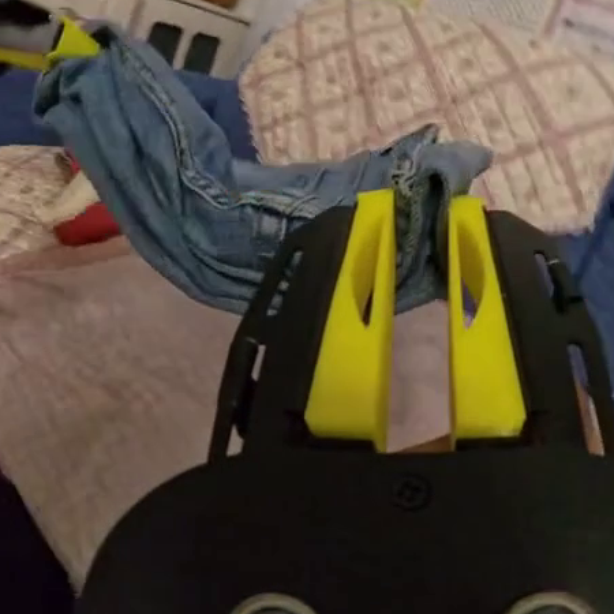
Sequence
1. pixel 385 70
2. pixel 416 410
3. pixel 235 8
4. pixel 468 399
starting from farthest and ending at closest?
pixel 235 8 → pixel 385 70 → pixel 416 410 → pixel 468 399

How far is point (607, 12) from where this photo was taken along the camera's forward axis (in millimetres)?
683

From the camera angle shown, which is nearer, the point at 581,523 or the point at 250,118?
the point at 581,523

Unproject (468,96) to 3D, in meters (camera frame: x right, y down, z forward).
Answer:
(0.332, -0.451, 0.686)

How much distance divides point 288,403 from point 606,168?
81.1cm

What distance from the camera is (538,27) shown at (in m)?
0.85

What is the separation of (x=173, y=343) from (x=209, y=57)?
4.877 feet

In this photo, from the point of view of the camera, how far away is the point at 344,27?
2.993 ft

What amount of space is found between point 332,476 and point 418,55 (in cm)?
98.0

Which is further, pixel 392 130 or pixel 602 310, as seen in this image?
pixel 392 130

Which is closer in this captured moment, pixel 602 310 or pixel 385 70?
pixel 602 310

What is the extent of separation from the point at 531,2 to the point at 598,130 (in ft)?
2.43

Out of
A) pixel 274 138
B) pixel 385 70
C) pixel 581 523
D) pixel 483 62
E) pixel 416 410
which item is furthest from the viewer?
pixel 274 138

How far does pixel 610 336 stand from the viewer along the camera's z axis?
556 mm

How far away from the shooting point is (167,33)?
4.286 ft

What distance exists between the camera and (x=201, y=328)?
58.9 centimetres

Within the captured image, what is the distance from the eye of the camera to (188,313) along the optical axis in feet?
2.00

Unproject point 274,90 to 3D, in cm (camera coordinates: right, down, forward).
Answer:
(-12.6, -60.4, 101.1)

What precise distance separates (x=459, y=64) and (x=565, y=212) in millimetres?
429

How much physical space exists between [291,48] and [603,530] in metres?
1.26

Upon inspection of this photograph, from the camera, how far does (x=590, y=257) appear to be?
62.6cm

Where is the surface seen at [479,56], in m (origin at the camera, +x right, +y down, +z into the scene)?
(0.366, -0.564, 0.676)

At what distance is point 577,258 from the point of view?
62.7 cm
